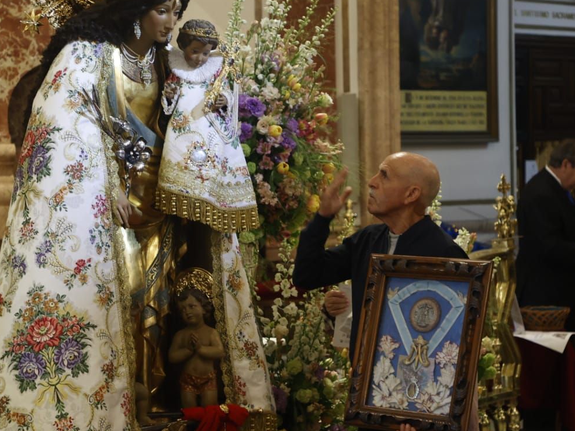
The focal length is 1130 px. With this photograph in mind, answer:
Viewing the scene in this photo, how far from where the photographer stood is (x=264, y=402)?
4.05 metres

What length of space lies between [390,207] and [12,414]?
4.46 feet

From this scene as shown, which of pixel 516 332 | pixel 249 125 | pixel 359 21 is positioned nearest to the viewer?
pixel 249 125

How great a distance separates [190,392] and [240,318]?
317mm

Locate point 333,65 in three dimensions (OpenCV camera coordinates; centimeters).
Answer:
(33, -109, 828)

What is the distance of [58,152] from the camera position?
11.9ft

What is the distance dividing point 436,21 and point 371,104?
201 centimetres

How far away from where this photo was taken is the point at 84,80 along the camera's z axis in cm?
372

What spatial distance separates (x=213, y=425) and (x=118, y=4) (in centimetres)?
146

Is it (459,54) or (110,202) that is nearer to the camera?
(110,202)

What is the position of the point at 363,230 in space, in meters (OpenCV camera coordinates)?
(0.26, 0.05, 3.88)

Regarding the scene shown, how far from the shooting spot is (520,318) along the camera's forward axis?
630 cm

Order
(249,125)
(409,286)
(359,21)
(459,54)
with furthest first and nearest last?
(459,54) > (359,21) > (249,125) > (409,286)

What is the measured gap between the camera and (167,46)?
4.10 meters

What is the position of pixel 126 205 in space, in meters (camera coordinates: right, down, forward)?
(-0.53, -0.03, 3.70)

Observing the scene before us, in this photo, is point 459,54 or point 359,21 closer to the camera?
point 359,21

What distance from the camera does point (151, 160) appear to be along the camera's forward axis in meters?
3.94

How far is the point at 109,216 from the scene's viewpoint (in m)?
3.68

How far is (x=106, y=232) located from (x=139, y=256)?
301mm

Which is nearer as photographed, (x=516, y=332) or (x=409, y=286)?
(x=409, y=286)

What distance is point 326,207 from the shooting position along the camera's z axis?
3732 mm

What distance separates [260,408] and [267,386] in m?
0.09

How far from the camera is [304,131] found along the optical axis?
187 inches
